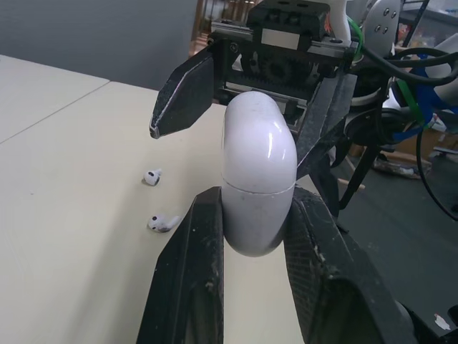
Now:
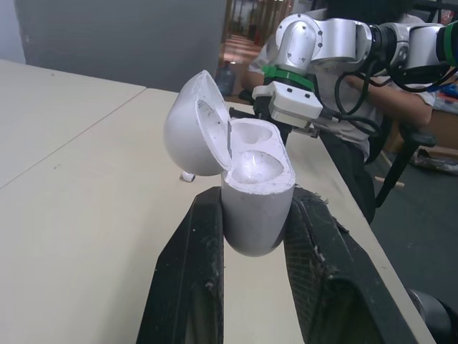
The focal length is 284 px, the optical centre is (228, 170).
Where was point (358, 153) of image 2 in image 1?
[325, 157]
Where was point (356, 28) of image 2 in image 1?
moved
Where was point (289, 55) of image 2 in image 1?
moved
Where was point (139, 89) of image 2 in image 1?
[101, 83]
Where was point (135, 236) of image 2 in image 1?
[88, 249]
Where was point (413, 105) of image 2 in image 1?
hidden
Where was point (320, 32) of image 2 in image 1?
moved
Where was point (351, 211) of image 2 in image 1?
hidden
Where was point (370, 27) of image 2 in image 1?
moved
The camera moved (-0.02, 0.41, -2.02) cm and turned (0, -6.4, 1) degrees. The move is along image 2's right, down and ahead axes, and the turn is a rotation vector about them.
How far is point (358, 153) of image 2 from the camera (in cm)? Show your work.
In image 1: (325, 157)
Lens distortion: small
With the camera's turn undone = (325, 157) rotated by (0, 6.4, -1) degrees = (362, 154)
Disparity in x = 362 - 358 = 4 px, too small to triangulate
Estimated depth ~ 91.0 cm
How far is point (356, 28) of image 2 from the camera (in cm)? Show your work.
In image 1: it moved, so can't triangulate
Estimated depth ~ 33.3 cm
